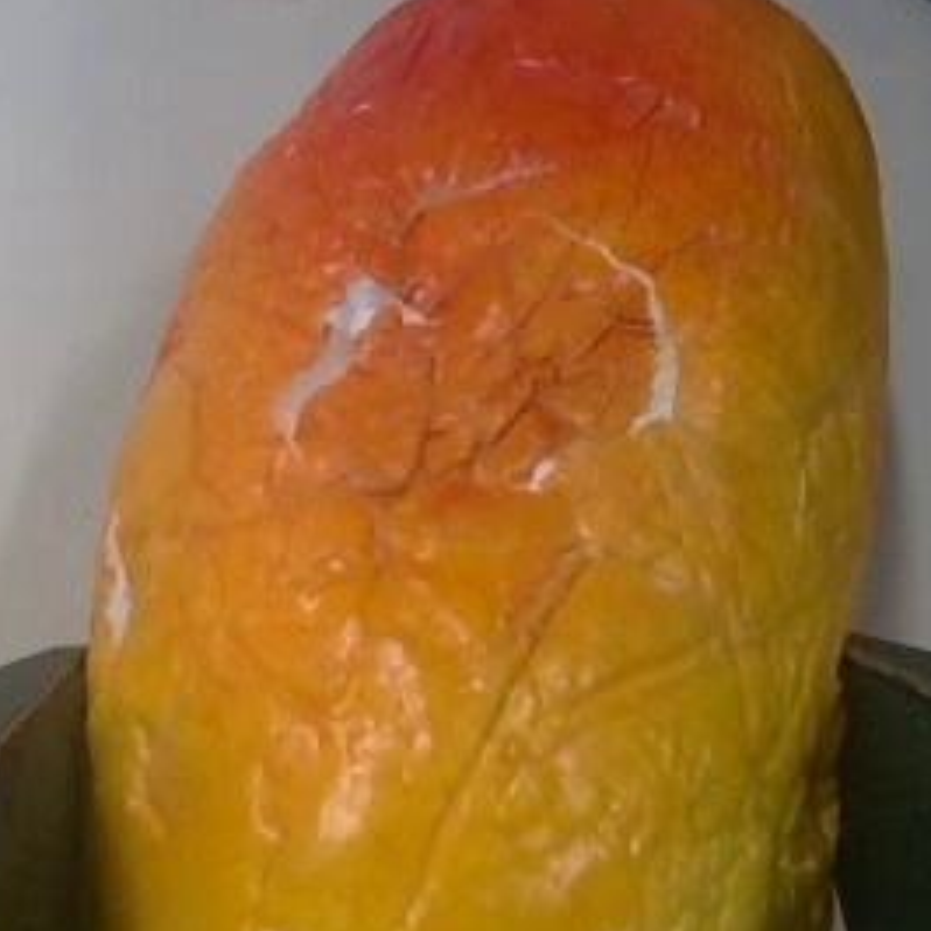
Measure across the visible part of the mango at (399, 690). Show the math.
True size: about 4.7 cm
Endpoints: (88, 659), (837, 734)
Apparent size = sqrt((837 - 88)^2 + (734 - 659)^2) = 753 px
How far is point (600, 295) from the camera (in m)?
0.083
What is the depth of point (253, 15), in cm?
15.7
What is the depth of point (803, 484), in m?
0.083
